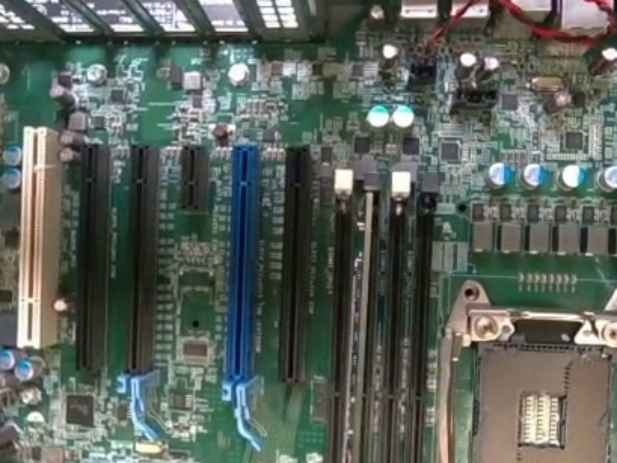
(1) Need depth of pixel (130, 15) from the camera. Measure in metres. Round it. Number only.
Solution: 0.22
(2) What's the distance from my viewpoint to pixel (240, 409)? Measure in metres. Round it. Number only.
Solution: 0.22
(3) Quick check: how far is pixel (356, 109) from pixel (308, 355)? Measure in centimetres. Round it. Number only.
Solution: 10
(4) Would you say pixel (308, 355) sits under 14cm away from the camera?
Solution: no
